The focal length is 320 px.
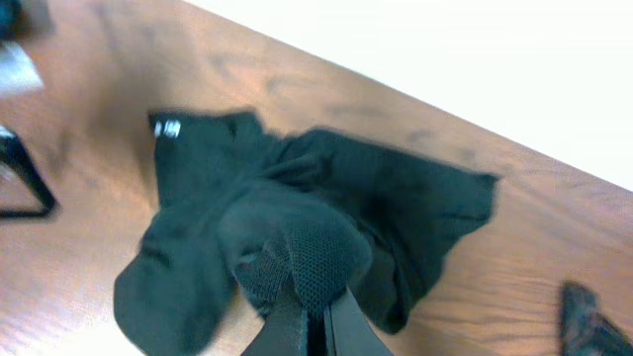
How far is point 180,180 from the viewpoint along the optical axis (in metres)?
0.406

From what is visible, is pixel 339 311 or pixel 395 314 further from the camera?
pixel 395 314

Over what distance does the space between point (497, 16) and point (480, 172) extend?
0.748 ft

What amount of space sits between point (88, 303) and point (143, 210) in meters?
0.111

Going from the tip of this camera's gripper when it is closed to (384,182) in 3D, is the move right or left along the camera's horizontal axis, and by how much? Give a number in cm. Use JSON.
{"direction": "right", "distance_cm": 10.2}

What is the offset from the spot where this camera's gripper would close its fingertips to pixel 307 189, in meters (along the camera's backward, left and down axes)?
(-0.334, 0.008, -0.018)

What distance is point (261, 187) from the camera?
0.412 metres

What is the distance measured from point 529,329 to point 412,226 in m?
0.202

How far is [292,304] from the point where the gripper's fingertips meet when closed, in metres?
0.026

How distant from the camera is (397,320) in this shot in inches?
15.48

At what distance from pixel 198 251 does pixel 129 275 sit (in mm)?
76

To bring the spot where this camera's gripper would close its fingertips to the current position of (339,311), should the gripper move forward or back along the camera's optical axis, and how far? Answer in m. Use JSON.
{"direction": "back", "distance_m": 0.028}

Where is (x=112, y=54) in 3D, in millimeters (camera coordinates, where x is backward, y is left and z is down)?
(-462, 292, -176)

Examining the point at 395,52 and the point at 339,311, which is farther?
the point at 395,52

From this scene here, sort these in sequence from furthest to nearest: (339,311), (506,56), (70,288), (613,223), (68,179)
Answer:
(613,223) > (506,56) > (68,179) > (70,288) > (339,311)

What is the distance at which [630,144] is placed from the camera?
1.591 feet

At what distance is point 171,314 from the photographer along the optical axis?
0.338 metres

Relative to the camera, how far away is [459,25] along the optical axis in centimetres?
41.9

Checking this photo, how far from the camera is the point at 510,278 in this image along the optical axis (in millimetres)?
448

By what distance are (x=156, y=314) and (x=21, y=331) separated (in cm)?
12.7

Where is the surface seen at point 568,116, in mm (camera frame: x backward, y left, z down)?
(-479, -384, -91)

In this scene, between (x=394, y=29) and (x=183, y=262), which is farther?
(x=394, y=29)

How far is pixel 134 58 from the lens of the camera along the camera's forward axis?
1.530ft

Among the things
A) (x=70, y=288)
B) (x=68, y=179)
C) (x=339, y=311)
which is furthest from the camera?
(x=68, y=179)

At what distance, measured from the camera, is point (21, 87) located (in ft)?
1.365

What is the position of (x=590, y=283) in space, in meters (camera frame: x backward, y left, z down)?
(-0.470, -0.410, 0.158)

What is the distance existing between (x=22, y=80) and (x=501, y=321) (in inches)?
27.92
